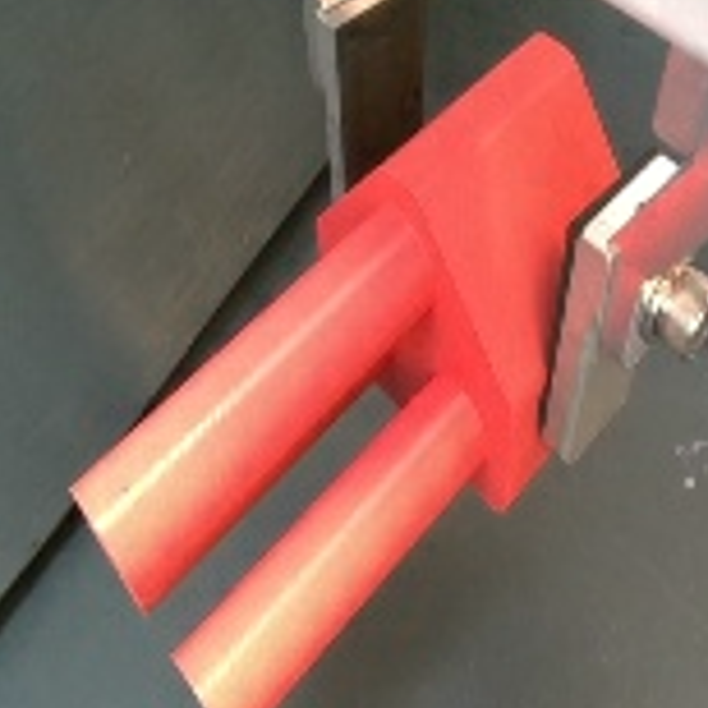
Prompt: What's the front-to-back distance from point x=383, y=25 to point x=75, y=296, relative to the camera?
Response: 66 mm.

Prompt: What depth does the camera see point x=595, y=356 at?
Response: 122 mm.

Prompt: How far is point x=227, y=659 from me, looking through this camera?
Response: 117 mm.

Prompt: What's the distance to point x=659, y=186 from the camera position?
Response: 112 mm.

Prompt: Range to point x=112, y=526?
Response: 113 mm.

